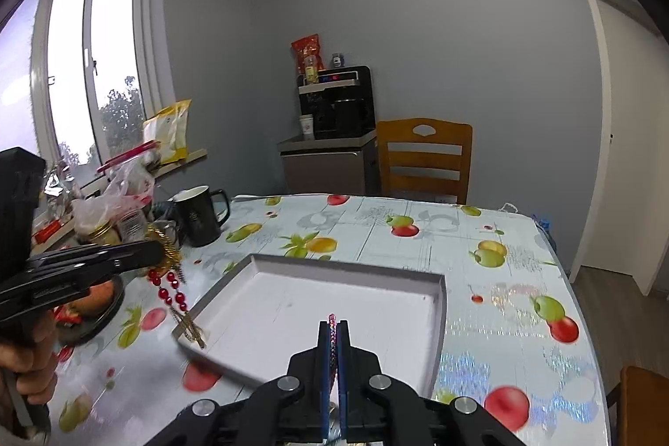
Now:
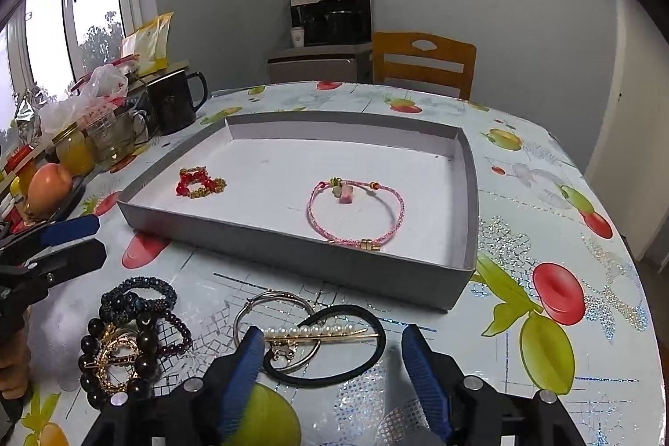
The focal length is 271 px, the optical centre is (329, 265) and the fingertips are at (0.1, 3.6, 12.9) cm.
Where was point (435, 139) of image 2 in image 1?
[422, 284]
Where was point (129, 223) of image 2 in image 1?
[183, 353]
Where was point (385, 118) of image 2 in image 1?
[383, 269]
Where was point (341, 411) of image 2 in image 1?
out of view
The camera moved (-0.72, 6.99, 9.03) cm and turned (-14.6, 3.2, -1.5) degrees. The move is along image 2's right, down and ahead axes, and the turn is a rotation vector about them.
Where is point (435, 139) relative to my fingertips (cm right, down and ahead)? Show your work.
Match in image 1: (422, 284)
Lens distortion: too large to triangulate
Depth ≈ 24.0 cm
Right of the camera ≈ 10.7 cm
Down from the camera ≈ -12.7 cm
Offset = (right, down, depth) - fingertips = (10.7, -12.7, 24.0) - (0.1, 3.6, 12.9) = (10.6, -16.3, 11.1) cm
Between the fingers? no
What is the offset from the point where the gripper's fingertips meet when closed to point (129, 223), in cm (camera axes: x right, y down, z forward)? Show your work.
Match in image 1: (183, 353)
Lens distortion: too large to triangulate
Depth ≈ 21.0 cm
Right of the camera ≈ -19.6 cm
Down from the camera ≈ -4.1 cm
Offset = (right, down, depth) - fingertips = (-19.6, -4.1, 21.0) - (0.1, 3.6, 12.9) = (-19.7, -7.7, 8.1) cm
Between the fingers? no
